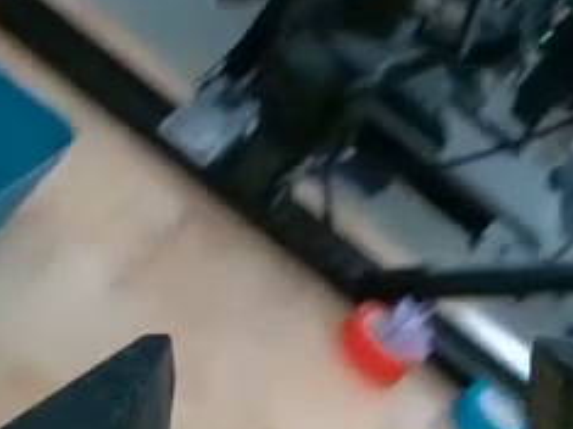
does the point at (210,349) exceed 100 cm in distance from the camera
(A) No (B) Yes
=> A
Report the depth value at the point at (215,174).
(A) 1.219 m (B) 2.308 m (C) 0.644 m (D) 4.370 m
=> C
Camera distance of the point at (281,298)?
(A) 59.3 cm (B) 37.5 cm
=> A
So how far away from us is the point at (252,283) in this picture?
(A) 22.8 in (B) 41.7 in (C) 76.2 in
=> A
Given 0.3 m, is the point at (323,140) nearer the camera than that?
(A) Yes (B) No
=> B
